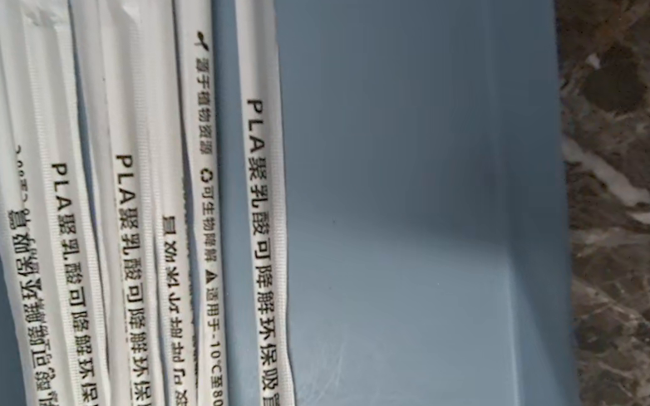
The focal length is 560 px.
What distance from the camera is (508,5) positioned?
0.155 meters

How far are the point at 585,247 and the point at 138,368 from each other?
0.472 feet

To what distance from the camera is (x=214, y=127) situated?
17.3cm

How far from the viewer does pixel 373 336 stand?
170 millimetres

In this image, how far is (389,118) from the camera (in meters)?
0.165

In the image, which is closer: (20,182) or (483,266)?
(483,266)

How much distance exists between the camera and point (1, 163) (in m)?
0.186

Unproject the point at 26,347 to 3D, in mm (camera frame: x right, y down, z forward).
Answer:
(-101, 46, 188)

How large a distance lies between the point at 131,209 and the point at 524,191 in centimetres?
12.0

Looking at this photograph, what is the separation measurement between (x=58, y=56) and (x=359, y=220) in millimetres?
109

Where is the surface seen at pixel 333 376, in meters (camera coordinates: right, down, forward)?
(0.003, 0.051, 0.173)

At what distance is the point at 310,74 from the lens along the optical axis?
0.555ft

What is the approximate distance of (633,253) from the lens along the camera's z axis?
15.7cm

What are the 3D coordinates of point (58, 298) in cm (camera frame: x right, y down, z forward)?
(-9.0, 3.1, 18.9)

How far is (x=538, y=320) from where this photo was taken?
0.157 meters

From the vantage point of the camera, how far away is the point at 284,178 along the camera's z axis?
17.2 centimetres

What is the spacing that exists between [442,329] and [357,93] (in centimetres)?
7.0

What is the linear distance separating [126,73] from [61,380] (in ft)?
0.325

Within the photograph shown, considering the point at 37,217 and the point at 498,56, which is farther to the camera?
the point at 37,217

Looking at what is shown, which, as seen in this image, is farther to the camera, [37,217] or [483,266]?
[37,217]

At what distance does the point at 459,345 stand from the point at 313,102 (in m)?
0.081
